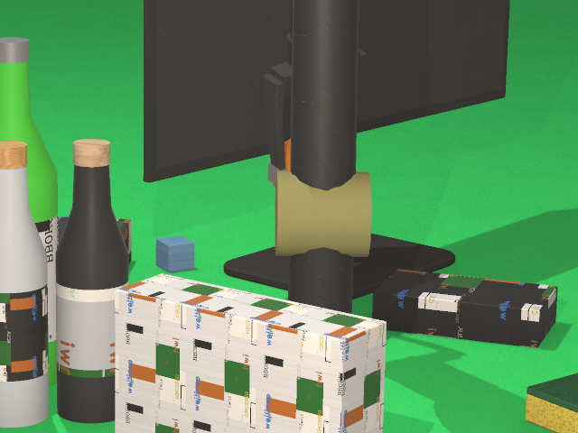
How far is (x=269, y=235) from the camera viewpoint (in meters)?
2.199

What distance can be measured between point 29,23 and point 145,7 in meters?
1.986

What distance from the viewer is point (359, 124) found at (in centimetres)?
205.2

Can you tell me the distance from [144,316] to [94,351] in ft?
0.596

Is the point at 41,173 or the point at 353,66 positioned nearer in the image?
the point at 353,66

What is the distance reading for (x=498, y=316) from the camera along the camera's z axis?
5.977 ft

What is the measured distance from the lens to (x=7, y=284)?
1.555 meters

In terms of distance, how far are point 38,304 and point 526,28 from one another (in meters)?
2.344

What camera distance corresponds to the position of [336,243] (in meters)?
1.512

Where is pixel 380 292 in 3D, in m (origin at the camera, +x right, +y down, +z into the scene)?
(0.088, 0.073, 1.855)

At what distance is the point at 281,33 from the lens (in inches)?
75.69

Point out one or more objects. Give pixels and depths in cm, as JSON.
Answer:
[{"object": "cube", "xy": [174, 253], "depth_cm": 204.0}, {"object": "bottle", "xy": [88, 290], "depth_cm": 157.0}]

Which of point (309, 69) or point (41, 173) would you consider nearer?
point (309, 69)

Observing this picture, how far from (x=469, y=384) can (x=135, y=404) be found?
0.389 m

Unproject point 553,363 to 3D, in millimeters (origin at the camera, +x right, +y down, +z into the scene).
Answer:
(242, 135, 1773)

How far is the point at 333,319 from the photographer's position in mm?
1363

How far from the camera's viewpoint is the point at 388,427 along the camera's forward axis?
5.263 ft
